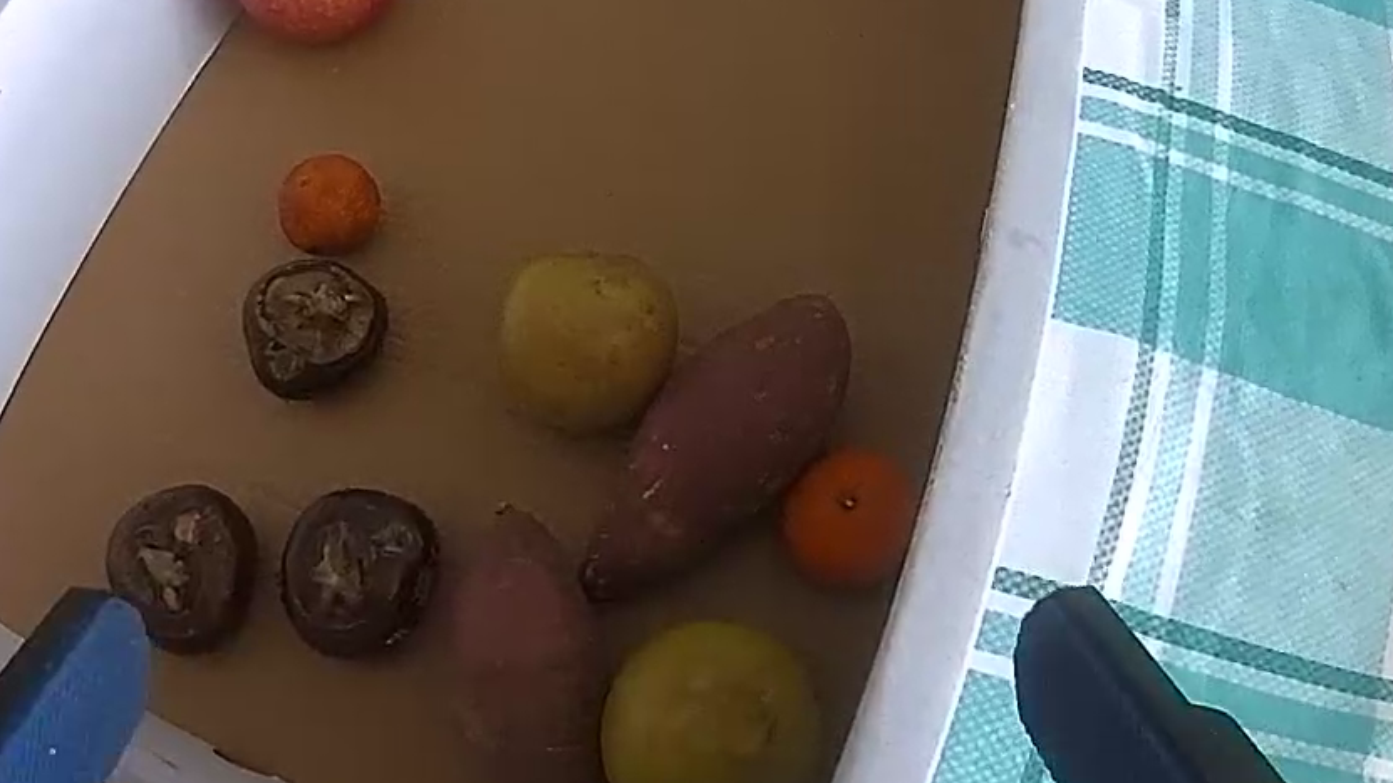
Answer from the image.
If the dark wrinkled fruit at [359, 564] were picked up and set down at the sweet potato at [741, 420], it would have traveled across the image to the right.
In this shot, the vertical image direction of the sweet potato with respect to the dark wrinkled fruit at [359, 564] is up.
